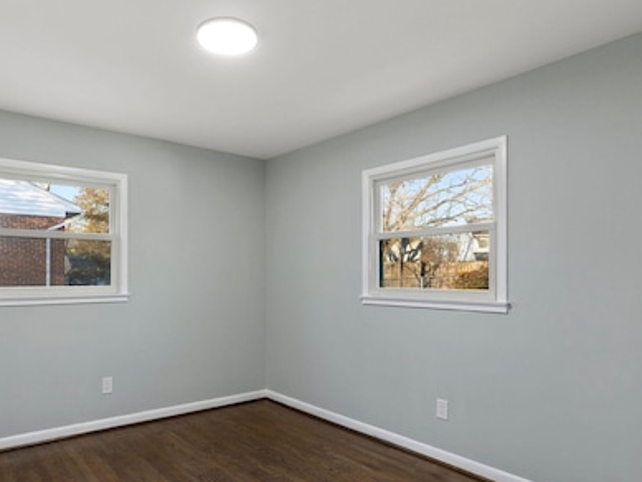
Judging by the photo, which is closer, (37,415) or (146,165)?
(37,415)

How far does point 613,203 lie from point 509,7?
115 cm

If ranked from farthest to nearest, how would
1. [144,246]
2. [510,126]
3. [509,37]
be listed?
[144,246] → [510,126] → [509,37]

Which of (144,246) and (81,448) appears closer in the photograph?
(81,448)

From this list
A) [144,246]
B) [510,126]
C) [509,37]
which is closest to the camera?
[509,37]

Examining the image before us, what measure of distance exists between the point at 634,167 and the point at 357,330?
212 cm

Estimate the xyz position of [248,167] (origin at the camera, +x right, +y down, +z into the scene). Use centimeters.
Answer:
(-78, -74, 477)

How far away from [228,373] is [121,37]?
10.3ft

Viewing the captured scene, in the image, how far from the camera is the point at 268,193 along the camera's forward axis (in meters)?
4.87

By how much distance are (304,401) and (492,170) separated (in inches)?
102

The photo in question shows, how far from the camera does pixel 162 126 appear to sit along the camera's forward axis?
3.75 m

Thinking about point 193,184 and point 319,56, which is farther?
point 193,184

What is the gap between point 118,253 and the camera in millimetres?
3762

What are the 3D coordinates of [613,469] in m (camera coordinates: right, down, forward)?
(1.50, 1.20, 2.57)

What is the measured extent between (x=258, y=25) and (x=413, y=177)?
177 cm

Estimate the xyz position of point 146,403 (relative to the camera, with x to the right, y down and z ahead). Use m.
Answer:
(-1.55, 1.43, 3.80)

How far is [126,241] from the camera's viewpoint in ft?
12.4

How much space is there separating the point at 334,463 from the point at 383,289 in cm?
139

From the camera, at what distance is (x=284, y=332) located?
4.58m

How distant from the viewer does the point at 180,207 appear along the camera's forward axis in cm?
418

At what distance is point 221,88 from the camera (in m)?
3.07

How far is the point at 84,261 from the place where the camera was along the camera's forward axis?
3.60 metres

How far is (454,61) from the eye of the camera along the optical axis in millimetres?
2875
